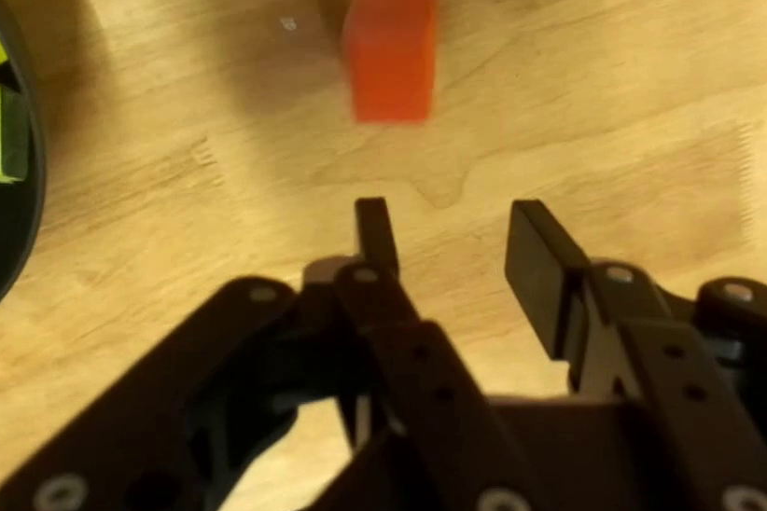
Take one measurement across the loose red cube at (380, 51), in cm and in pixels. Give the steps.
Real span ~ 2.9 cm
Edge pixels: (344, 50), (436, 53)
Span in pixels = sqrt((436 - 344)**2 + (53 - 50)**2) = 92 px
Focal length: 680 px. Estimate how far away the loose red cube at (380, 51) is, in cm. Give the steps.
Distance from the camera = focal length * real span / span in pixels = 680 * 2.9 / 92 = 21.4 cm
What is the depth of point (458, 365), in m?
0.094
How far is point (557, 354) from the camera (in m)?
0.141
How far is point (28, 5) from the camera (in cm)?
23.7
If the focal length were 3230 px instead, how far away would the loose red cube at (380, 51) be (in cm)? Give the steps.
Distance from the camera = focal length * real span / span in pixels = 3230 * 2.9 / 92 = 101.8 cm
